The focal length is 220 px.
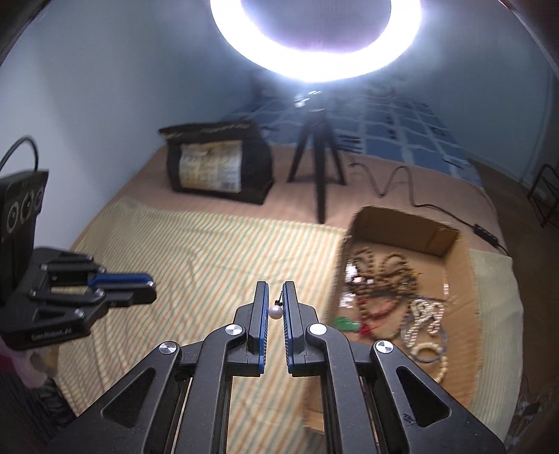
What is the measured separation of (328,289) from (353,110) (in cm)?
80.5

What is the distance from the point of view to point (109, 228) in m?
0.384

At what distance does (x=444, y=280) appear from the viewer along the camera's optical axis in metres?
0.229

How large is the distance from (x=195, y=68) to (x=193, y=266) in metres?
0.768

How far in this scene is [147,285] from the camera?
0.139 m

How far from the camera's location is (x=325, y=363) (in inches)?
2.45

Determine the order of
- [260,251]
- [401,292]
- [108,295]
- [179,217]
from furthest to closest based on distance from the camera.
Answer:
[179,217]
[260,251]
[401,292]
[108,295]

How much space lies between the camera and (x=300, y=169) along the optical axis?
450mm

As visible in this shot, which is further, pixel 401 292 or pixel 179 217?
pixel 179 217

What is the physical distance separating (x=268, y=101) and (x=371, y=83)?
511 mm

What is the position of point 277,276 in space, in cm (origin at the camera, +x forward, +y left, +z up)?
(28.2, -0.3, -5.8)

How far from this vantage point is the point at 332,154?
34.8 centimetres

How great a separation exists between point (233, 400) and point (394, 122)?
0.944 m

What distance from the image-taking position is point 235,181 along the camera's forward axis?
0.377m

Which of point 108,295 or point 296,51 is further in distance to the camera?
point 296,51

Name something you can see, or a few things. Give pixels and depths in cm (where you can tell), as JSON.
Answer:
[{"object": "bright ring light", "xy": [314, 38]}, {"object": "cloth", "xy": [195, 265], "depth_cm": 30.7}, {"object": "cable", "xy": [412, 187]}]

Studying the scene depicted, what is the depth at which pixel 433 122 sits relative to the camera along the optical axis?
0.706 metres

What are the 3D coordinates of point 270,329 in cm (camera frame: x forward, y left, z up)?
(23.3, 0.5, -11.4)
